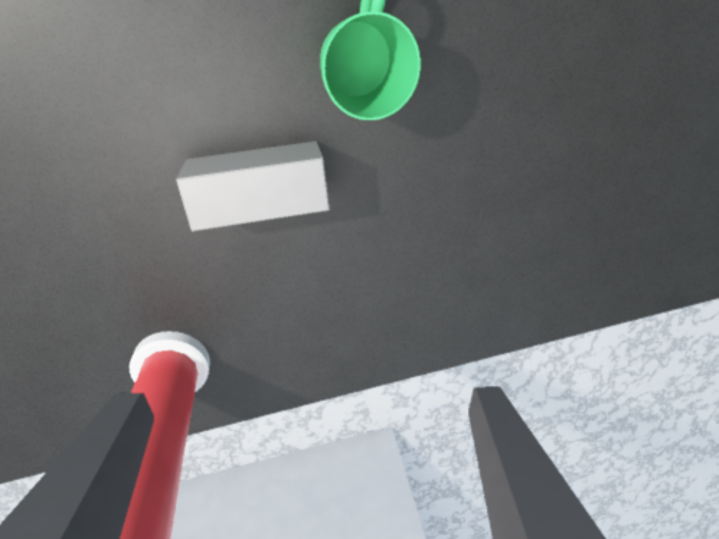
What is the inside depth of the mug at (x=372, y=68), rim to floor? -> 7.7 centimetres
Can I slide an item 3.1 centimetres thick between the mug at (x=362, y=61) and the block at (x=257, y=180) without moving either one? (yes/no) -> Yes
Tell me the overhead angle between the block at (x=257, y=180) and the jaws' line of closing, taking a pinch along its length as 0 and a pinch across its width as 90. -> 5 degrees
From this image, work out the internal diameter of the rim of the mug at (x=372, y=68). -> 7.7 centimetres
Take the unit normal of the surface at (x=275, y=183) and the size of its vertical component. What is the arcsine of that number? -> 90 degrees
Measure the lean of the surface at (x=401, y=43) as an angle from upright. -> 5 degrees
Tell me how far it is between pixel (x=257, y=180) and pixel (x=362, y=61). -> 15.3 centimetres
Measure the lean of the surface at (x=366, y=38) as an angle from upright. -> 90 degrees
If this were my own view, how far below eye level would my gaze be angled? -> 60 degrees
